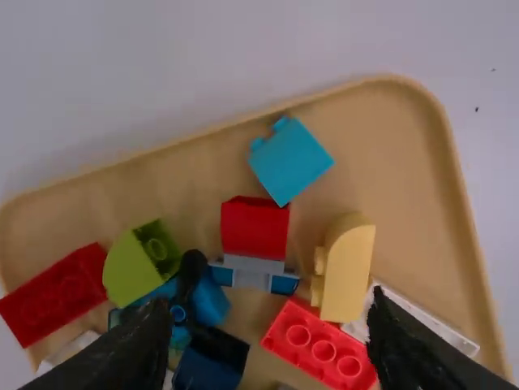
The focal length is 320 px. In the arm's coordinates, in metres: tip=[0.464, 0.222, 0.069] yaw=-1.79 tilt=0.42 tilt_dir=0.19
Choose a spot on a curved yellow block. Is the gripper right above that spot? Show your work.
Curved yellow block: at (349, 268)
Spot straight below the gripper: (294, 247)
Offset right in the image ≈ 0.028 m
Offset up in the image ≈ -0.002 m
Image right, in the arm's axes = (cos(yaw), sin(yaw)) = (cos(-1.79), sin(-1.79)) = (-0.217, -0.976)
Image up, in the arm's axes = (-sin(yaw), cos(yaw)) = (0.976, -0.217)
Move = offset right × image right + offset up × image up = 0.028 × (-0.217, -0.976) + (-0.002) × (0.976, -0.217) = (-0.008, -0.027) m
New position = tip + move = (0.464, 0.222) + (-0.008, -0.027) = (0.456, 0.195) m
Length of the move = √((-0.008)² + (-0.027)²) = 0.028 m
Lined up (within 0.02 m)? 0.028 ≥ 0.02, so no
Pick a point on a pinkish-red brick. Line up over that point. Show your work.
Pinkish-red brick: at (320, 345)
Spot straight below the gripper: (294, 247)
Offset right in the image ≈ 0.015 m
Offset up in the image ≈ -0.053 m
Image right, in the arm's axes = (cos(yaw), sin(yaw)) = (cos(-1.79), sin(-1.79)) = (-0.217, -0.976)
Image up, in the arm's axes = (-sin(yaw), cos(yaw)) = (0.976, -0.217)
Move = offset right × image right + offset up × image up = 0.015 × (-0.217, -0.976) + (-0.053) × (0.976, -0.217) = (-0.055, -0.003) m
New position = tip + move = (0.464, 0.222) + (-0.055, -0.003) = (0.409, 0.219) m
Length of the move = √((-0.055)² + (-0.003)²) = 0.055 m
Lined up already (within 0.02 m)? 0.055 ≥ 0.02, so no
